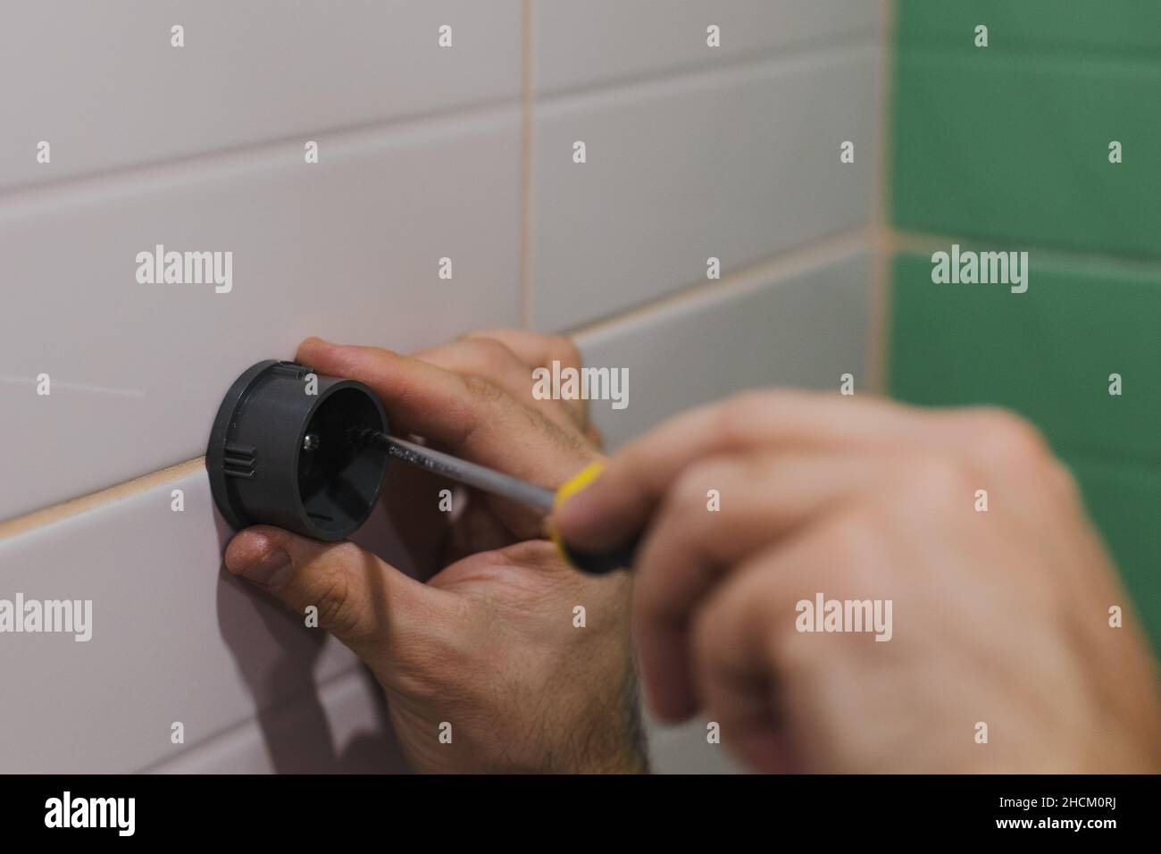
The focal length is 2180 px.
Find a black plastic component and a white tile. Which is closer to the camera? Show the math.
Black plastic component: at (296, 452), depth: about 64.4 cm
White tile: at (696, 179), depth: about 84.6 cm
Comparison: 64.4 < 84.6
Closer: black plastic component
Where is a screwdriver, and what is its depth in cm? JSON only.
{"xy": [506, 490], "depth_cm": 60.8}
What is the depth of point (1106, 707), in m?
0.491
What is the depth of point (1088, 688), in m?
0.486
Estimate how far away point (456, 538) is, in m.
0.750
